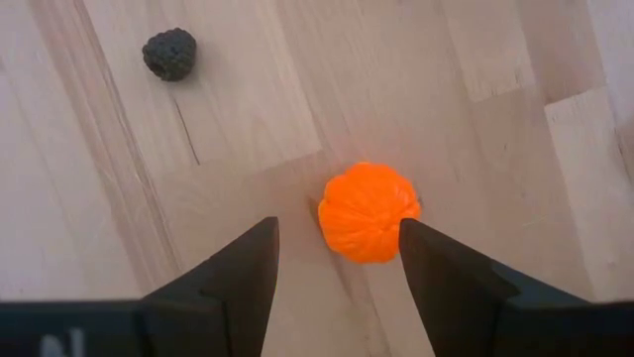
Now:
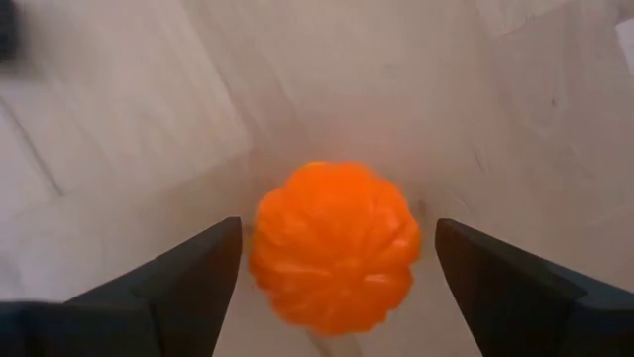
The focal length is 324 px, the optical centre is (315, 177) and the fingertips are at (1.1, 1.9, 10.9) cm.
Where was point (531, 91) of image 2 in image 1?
[492, 138]
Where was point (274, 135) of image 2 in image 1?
[335, 143]
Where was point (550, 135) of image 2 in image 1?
[501, 167]
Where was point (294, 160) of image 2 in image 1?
[346, 160]
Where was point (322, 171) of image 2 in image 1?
[368, 167]
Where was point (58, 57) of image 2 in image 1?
[213, 77]
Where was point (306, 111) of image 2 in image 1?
[357, 131]
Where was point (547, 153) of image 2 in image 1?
[499, 178]
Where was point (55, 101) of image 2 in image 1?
[206, 105]
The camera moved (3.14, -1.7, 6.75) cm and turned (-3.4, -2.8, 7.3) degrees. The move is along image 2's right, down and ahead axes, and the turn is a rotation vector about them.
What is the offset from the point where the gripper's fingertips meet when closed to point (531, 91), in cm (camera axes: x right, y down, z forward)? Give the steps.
In image 1: (492, 138)
Lens distortion: small
With the camera's turn undone = (492, 138) rotated by (3.4, 2.8, -7.3) degrees = (507, 93)
Parallax in x = 507 - 531 = -24 px
Pixels from centre = 507 - 315 = 192 px
Depth = (focal length * move right - pixels from centre * move ahead) / parallax = (324 * 3.14 - 192 * 6.75) / (-24) = (1017.36 - 1296) / (-24) = -278.64 / (-24) = 11.6 cm
Right of the camera = (x - centre x) * depth / focal length = (531 - 315) * 11.6 / 324 = 7.7 cm
Down from the camera = (y - centre y) * depth / focal length = (91 - 177) * 11.6 / 324 = -3.1 cm
From the fingertips = (right, down, depth) - fingertips = (7.7, -3.1, 11.6) - (1.1, 1.9, 10.9) = (6.6, -5.0, 0.7) cm
Between the fingers? no
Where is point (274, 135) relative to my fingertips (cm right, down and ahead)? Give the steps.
In image 1: (335, 143)
Lens distortion: small
With the camera's turn undone = (335, 143) rotated by (3.4, 2.8, -7.3) degrees = (345, 120)
Parallax in x = 345 - 274 = 71 px
Pixels from centre = 345 - 315 = 30 px
Depth = (focal length * move right - pixels from centre * move ahead) / parallax = (324 * 3.14 - 30 * 6.75) / 71 = (1017.36 - 202.5) / 71 = 814.86 / 71 = 11.5 cm
Right of the camera = (x - centre x) * depth / focal length = (274 - 315) * 11.5 / 324 = -1.5 cm
Down from the camera = (y - centre y) * depth / focal length = (135 - 177) * 11.5 / 324 = -1.5 cm
From the fingertips = (right, down, depth) - fingertips = (-1.5, -1.5, 11.5) - (1.1, 1.9, 10.9) = (-2.6, -3.4, 0.6) cm
Between the fingers? no
